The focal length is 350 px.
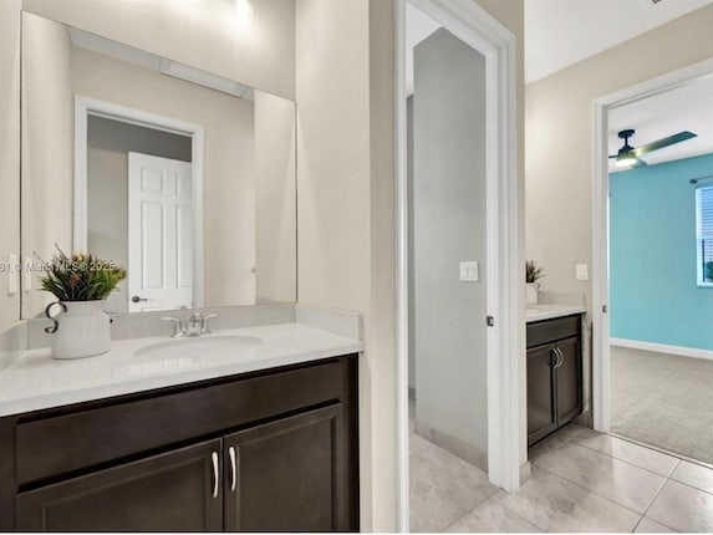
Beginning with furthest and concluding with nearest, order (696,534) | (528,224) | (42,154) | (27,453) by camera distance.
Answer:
(528,224), (696,534), (42,154), (27,453)

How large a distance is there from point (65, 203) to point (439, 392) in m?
2.13

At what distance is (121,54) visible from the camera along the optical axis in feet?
4.27

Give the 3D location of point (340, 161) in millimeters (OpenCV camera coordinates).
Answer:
(-66, -427, 1390)

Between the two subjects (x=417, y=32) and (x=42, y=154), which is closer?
(x=42, y=154)

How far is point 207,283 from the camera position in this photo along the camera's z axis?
5.02 feet

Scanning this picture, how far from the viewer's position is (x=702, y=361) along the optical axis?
171 inches

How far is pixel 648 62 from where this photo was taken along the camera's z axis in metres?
2.31

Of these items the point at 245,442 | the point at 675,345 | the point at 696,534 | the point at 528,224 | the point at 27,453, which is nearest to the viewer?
the point at 27,453

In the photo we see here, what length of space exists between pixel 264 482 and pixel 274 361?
0.36 m

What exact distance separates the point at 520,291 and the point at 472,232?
1.37ft

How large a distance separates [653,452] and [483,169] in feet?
6.63

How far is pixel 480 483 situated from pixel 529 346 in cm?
80

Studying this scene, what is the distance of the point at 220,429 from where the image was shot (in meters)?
0.96

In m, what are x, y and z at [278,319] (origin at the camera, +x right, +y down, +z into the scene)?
(-0.37, 0.24, 1.61)

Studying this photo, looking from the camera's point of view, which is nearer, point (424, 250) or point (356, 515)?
point (356, 515)

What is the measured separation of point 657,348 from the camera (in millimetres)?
4860

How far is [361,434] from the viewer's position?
127 centimetres

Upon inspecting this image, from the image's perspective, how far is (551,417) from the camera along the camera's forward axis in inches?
87.2

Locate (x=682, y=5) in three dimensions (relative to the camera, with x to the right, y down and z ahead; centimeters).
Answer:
(192, -155, 209)

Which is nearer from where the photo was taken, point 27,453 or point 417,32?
point 27,453

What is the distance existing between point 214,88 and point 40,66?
59 cm

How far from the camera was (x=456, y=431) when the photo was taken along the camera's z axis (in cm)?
212
